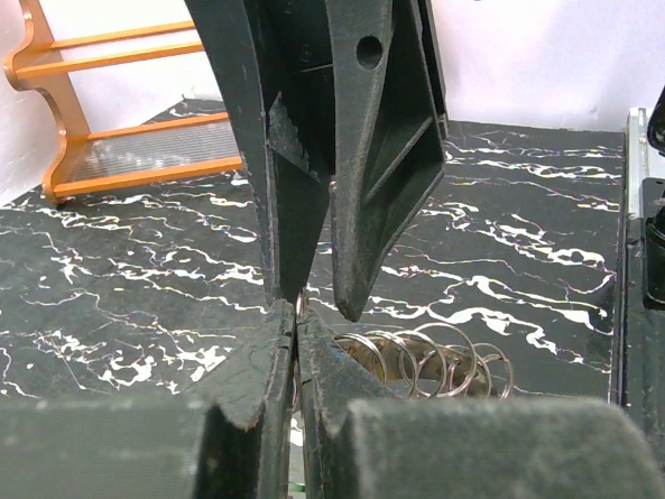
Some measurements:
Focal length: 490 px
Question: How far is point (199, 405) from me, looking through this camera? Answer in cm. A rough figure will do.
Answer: 3 cm

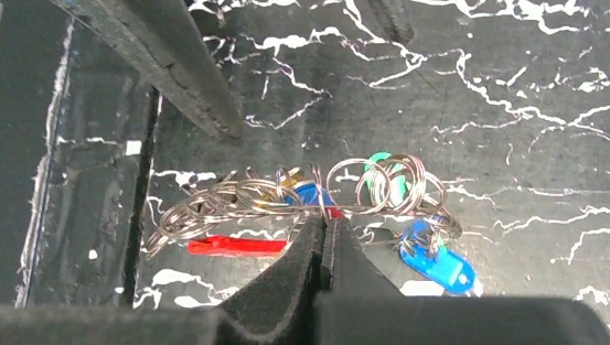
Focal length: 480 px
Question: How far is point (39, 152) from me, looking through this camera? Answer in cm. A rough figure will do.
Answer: 34 cm

